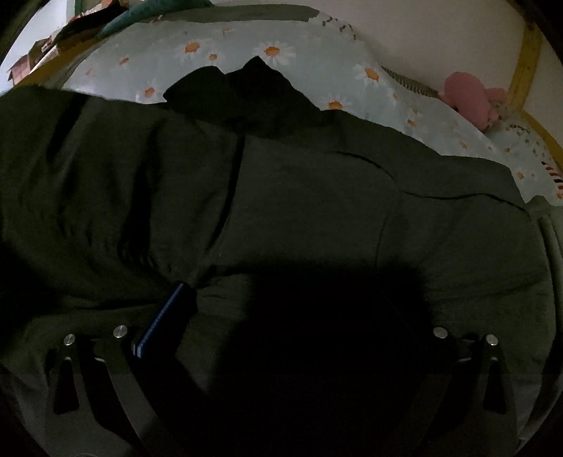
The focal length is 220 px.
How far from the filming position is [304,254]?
0.146 meters

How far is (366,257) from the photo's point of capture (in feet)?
0.483

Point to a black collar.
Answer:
(253, 102)

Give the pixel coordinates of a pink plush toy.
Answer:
(472, 100)

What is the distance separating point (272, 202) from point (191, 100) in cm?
15.4

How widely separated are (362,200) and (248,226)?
3.45 inches

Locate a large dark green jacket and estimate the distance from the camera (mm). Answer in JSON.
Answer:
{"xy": [299, 196], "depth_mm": 151}

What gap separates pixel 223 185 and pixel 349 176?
0.096 meters

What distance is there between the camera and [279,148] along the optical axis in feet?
0.509

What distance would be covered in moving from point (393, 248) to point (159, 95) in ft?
1.242

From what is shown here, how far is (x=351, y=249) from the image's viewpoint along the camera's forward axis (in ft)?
0.485

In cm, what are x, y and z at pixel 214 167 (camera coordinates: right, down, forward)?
(-4.6, -4.8, 15.4)

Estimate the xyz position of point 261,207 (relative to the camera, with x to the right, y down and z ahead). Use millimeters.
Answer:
(-10, -16, 150)

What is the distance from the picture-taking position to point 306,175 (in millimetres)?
153

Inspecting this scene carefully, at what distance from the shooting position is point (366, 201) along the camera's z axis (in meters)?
0.152

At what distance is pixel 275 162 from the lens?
0.154 metres

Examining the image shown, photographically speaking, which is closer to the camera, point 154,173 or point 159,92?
point 154,173

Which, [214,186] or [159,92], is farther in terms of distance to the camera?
[159,92]

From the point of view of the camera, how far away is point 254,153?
0.507 ft
